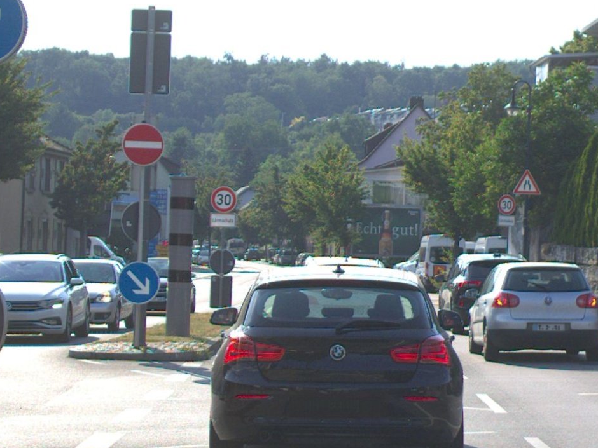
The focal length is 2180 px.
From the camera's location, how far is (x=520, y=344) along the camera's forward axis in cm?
3141

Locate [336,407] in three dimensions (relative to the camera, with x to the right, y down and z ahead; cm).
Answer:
(24, 119, 1423)

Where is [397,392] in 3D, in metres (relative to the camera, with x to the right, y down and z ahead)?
(0.64, 1.09, 14.21)

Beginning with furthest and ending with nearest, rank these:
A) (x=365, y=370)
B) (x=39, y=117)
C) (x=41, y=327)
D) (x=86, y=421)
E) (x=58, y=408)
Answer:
(x=39, y=117) > (x=41, y=327) > (x=58, y=408) > (x=86, y=421) > (x=365, y=370)

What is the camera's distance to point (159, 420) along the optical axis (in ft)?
63.8

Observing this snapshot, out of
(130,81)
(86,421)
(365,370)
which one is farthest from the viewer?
(130,81)

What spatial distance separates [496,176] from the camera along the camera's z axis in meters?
70.8

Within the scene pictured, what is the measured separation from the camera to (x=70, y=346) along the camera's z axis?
32589mm

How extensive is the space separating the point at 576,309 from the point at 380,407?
17.2m

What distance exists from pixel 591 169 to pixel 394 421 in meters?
51.1

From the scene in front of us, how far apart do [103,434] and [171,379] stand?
25.7 feet

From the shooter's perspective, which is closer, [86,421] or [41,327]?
[86,421]

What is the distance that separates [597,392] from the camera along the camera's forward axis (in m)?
24.5

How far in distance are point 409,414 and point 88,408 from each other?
23.9ft

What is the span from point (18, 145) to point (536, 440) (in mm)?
57781

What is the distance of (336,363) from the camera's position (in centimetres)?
1410

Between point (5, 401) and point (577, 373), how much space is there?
897 cm

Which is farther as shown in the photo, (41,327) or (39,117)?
(39,117)

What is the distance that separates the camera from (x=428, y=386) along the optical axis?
1421 cm

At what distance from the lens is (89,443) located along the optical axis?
17125mm

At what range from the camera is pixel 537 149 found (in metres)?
66.0

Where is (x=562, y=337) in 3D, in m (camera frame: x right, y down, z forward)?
(3.77, 1.61, 31.10)
